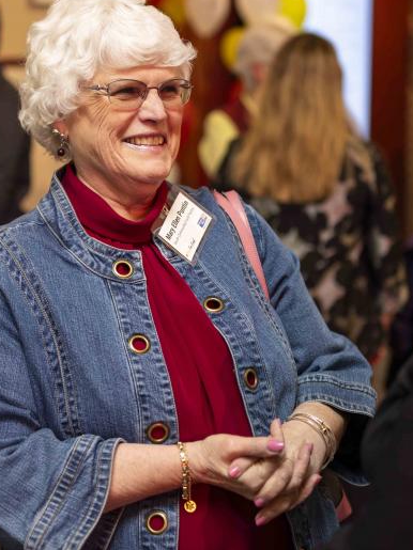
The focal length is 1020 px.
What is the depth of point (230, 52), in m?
5.422
